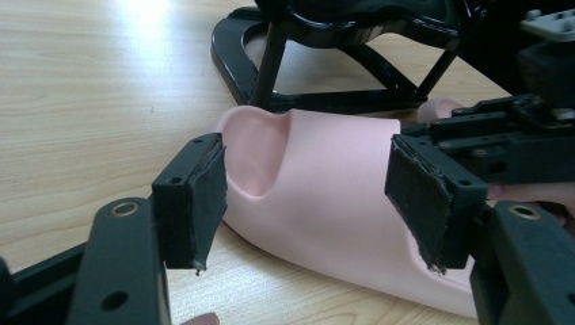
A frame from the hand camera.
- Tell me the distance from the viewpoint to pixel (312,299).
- 18.1cm.
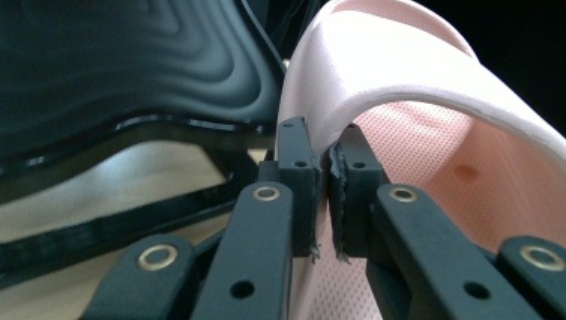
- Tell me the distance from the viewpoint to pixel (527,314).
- 4.6cm.
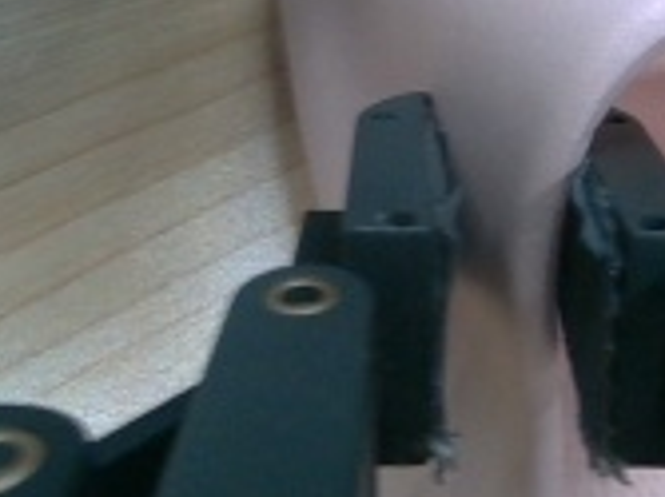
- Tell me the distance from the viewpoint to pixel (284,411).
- 6.3cm.
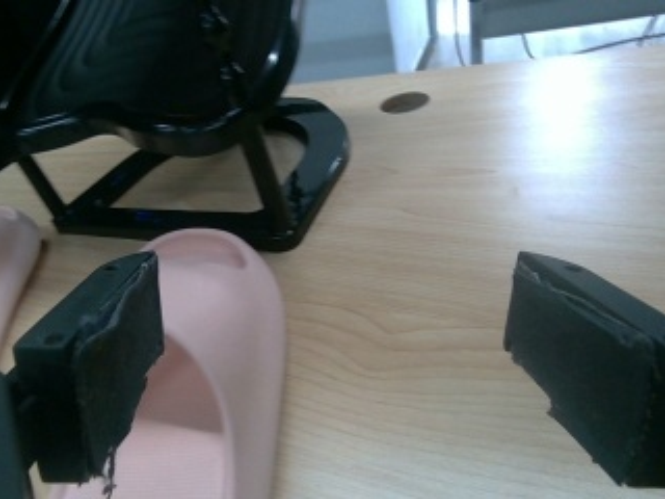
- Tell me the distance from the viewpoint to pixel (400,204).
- 33.1cm.
